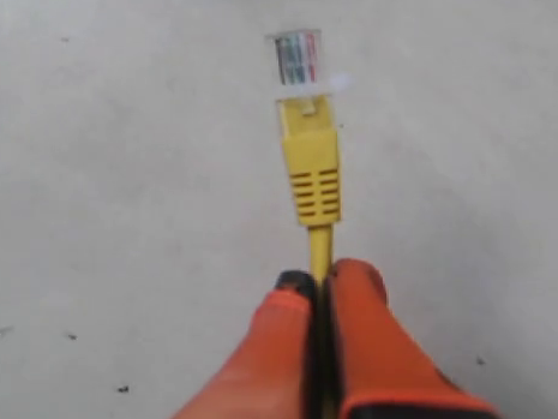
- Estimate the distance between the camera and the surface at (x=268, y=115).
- Measured from the camera, the surface at (x=268, y=115) is 18.4 centimetres away.
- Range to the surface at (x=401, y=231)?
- By my estimate, the surface at (x=401, y=231) is 18.6 centimetres from the camera.
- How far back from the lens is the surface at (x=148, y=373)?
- The distance between the camera and the surface at (x=148, y=373) comes out to 18.9 centimetres.
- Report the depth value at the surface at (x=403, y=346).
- From the viewpoint of this photo, the surface at (x=403, y=346) is 8.6 centimetres away.
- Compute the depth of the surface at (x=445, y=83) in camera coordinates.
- From where the picture was taken, the surface at (x=445, y=83) is about 18.3 centimetres away.
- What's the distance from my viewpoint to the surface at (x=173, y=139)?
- The depth of the surface at (x=173, y=139) is 18.5 centimetres.
